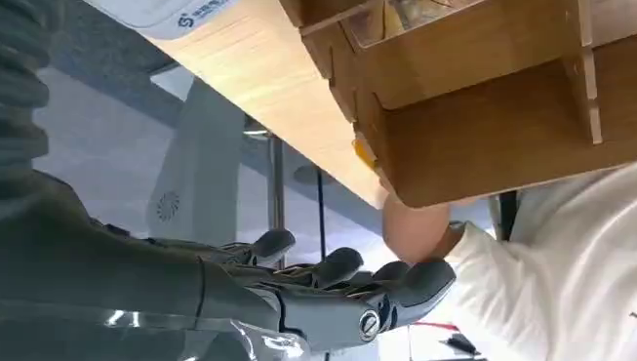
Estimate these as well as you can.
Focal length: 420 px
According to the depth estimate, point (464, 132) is 22cm from the camera.
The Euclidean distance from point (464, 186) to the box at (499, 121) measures 4cm.
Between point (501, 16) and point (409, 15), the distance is 4cm.
